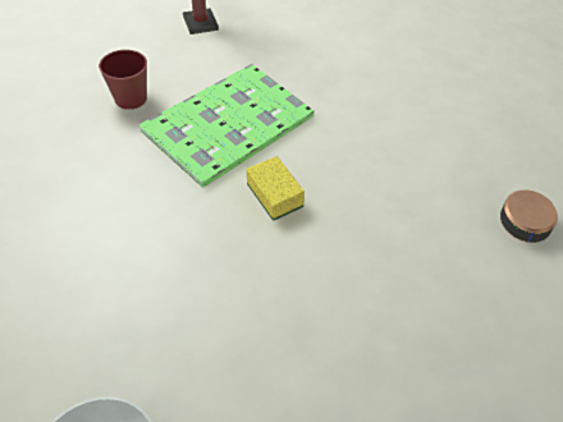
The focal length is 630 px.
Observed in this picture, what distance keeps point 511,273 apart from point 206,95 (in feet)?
1.953

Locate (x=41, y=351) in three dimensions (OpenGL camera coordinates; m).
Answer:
(-0.297, -0.173, -0.862)

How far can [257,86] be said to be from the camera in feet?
3.758

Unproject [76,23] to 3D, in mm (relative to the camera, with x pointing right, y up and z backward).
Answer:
(-395, 365, -1265)

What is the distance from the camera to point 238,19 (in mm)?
1287

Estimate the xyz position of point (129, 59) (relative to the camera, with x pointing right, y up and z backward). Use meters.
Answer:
(-0.258, 0.260, -1.110)

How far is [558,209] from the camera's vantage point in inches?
39.38

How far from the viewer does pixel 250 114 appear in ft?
3.614

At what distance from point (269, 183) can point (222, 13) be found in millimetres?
495

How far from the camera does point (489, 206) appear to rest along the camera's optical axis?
1003 mm

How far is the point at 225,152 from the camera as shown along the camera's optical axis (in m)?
1.047

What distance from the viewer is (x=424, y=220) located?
98.5cm

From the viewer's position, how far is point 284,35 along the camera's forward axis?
126.0cm

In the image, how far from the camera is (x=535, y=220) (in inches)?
37.11
